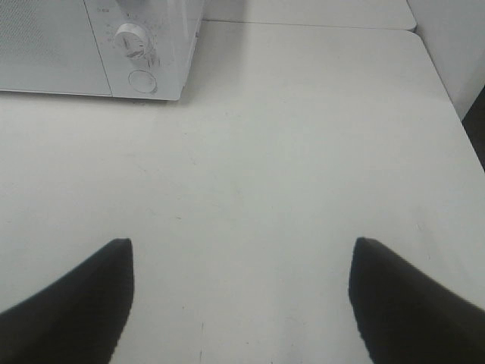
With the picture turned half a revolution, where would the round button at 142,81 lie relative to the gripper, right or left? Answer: right
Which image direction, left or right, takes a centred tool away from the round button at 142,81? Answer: right
